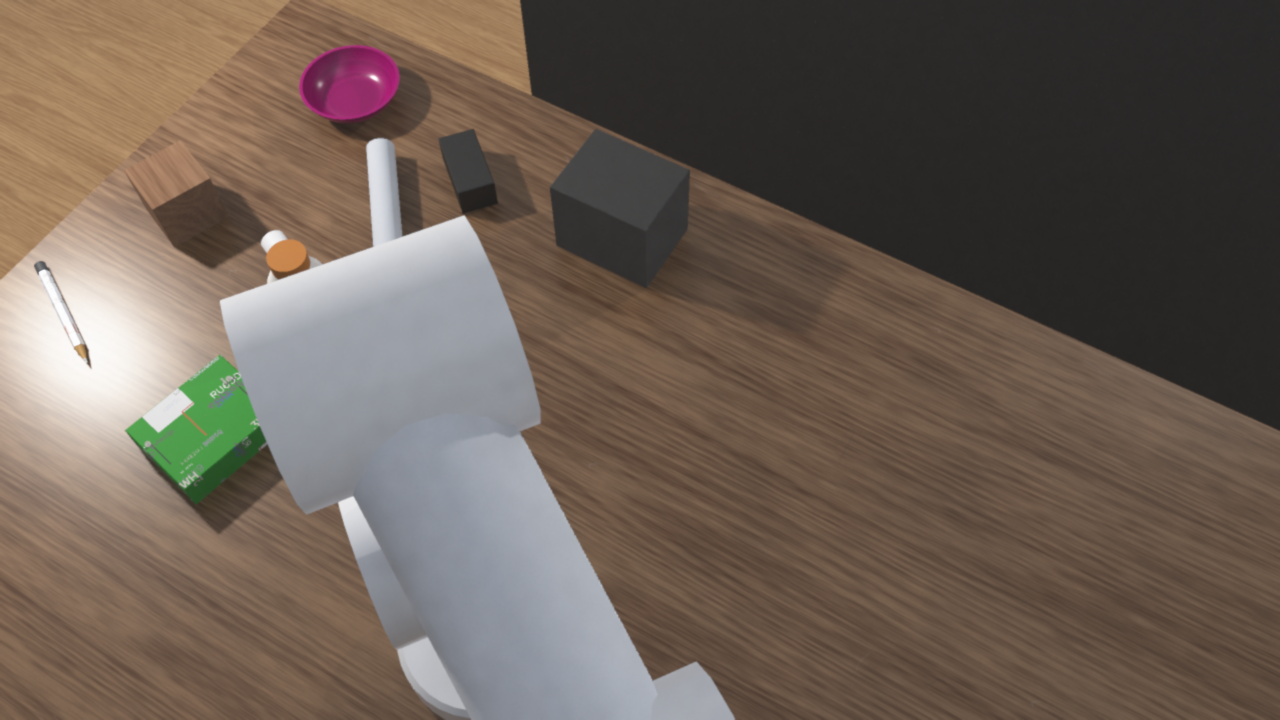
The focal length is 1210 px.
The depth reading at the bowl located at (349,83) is 1.134 m.
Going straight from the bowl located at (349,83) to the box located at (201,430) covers 0.383 m.
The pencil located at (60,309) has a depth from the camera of 1.002 m.
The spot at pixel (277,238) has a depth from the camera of 1.022 m.
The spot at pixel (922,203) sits 1.516 m from the camera.
